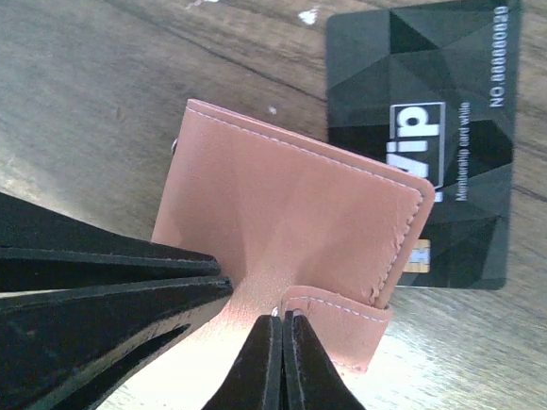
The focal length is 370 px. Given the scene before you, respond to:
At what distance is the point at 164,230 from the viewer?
119 millimetres

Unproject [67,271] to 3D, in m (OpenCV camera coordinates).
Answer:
(-0.043, 0.014, 0.076)

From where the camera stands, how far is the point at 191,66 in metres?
0.12

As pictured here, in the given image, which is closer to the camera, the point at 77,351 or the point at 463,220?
the point at 77,351

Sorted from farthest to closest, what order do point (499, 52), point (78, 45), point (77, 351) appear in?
point (78, 45) → point (499, 52) → point (77, 351)

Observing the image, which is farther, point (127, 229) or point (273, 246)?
point (127, 229)

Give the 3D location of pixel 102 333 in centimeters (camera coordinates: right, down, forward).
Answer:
(-3.2, 2.4, 6.8)

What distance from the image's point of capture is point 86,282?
82mm

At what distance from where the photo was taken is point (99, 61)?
13.2cm

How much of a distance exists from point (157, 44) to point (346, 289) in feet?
0.34

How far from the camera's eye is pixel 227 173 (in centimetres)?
11.0

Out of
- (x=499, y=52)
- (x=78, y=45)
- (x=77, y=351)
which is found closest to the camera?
(x=77, y=351)

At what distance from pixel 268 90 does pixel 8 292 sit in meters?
0.09

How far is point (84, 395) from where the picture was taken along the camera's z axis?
0.09 meters

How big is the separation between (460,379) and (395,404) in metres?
0.02

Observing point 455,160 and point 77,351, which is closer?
point 77,351

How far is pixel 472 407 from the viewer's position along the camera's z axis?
0.397ft

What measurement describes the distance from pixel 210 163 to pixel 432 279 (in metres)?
0.08

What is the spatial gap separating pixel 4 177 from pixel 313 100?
13.1 cm

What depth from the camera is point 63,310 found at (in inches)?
2.55

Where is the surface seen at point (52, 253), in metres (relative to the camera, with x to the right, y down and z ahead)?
(-0.044, 0.010, 0.072)

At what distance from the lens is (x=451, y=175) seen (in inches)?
4.33
